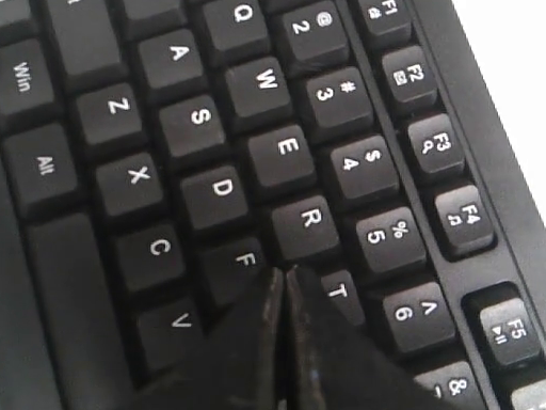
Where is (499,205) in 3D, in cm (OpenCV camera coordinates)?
(5.6, 0.0, 13.1)

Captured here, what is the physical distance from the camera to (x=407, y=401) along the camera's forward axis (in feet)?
0.21

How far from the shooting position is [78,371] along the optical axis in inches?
4.96

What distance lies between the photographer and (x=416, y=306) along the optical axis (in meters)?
0.13

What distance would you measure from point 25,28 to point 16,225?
2.01 inches

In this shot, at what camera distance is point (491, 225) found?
12.8 cm

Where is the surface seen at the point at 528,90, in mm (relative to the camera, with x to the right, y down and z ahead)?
(76, -34, 156)

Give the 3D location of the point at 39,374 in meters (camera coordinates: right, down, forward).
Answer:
(-0.055, 0.040, 0.127)

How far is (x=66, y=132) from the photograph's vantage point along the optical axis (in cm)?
13.2

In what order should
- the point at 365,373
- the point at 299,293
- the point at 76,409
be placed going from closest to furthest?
the point at 365,373 < the point at 299,293 < the point at 76,409

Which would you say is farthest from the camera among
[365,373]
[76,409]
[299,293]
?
[76,409]

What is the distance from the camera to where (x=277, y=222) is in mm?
128

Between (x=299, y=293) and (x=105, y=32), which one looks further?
(x=105, y=32)

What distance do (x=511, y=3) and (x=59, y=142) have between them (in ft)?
0.45

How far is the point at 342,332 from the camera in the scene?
8.7 cm

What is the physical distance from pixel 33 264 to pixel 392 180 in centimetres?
9.0

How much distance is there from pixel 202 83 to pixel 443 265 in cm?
7.6

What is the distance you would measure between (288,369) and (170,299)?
0.04 m

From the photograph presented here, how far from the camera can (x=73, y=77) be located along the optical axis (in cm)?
13.3

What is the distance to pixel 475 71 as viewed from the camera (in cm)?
13.5

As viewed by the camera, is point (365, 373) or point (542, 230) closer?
point (365, 373)

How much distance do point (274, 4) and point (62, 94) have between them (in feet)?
0.20

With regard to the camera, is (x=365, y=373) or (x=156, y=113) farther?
(x=156, y=113)
